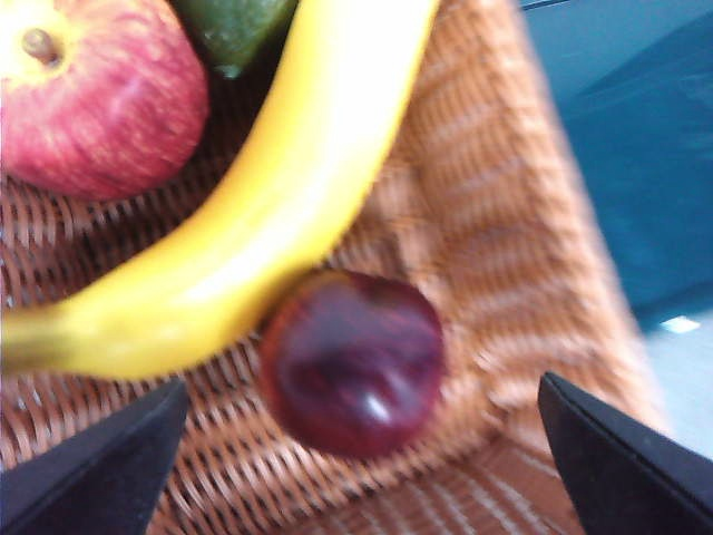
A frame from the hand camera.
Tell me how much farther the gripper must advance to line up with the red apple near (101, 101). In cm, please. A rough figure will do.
I'd say 3 centimetres.
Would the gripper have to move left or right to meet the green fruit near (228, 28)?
Confirmed: left.
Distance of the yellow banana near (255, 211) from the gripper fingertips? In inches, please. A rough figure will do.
Approximately 3 inches.
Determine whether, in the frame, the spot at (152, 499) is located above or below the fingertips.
The spot at (152, 499) appears below the fingertips in the frame.
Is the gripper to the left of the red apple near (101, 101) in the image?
no
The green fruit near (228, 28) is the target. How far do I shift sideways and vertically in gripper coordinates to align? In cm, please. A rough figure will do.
To center the green fruit near (228, 28) on the tool axis, the gripper moves 4 centimetres to the left and 9 centimetres up.
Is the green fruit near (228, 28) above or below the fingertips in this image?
The green fruit near (228, 28) appears above the fingertips in the image.
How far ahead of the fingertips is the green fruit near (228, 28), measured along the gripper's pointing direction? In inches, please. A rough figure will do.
About 3 inches, forward only.
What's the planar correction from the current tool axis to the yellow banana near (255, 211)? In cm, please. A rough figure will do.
Go 3 centimetres to the left and 3 centimetres up.
